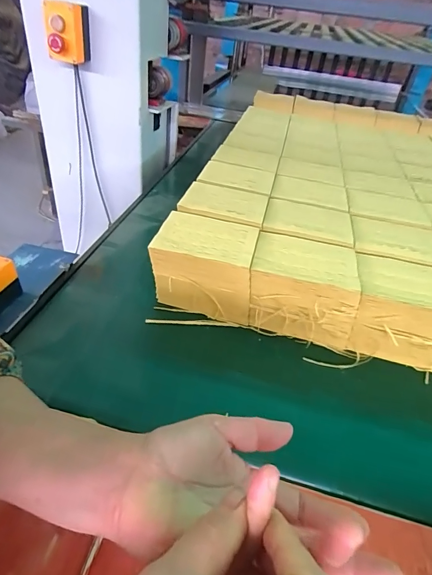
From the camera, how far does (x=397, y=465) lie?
0.466 meters

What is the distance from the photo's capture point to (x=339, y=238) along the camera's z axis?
63.2 cm

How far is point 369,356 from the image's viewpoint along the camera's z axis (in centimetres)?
58.6

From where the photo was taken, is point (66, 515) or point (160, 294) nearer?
point (66, 515)

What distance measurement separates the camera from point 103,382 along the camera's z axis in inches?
19.84

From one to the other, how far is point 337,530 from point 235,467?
0.082 m

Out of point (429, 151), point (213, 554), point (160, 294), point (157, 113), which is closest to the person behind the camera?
point (213, 554)

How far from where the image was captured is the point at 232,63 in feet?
8.155

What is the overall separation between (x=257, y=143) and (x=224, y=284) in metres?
0.583

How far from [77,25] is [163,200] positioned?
0.417 m

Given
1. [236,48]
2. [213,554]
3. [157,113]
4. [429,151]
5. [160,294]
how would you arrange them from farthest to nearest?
[236,48], [429,151], [157,113], [160,294], [213,554]

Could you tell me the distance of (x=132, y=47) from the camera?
2.520 ft

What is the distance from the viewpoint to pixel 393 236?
25.92 inches

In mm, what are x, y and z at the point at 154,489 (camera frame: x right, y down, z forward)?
(-36, 116, 213)

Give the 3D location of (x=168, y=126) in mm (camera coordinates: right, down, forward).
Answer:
(-143, -483, 1041)

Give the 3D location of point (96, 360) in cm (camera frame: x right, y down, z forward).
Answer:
(-17.3, 10.4, 52.1)

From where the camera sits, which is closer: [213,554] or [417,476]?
[213,554]

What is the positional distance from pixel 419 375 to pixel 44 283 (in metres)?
0.618

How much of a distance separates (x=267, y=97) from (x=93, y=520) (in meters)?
1.495

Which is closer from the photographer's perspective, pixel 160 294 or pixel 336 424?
pixel 336 424

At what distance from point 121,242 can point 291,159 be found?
0.489 metres

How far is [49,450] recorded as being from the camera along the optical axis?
0.239 m

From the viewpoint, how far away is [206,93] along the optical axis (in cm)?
184.0
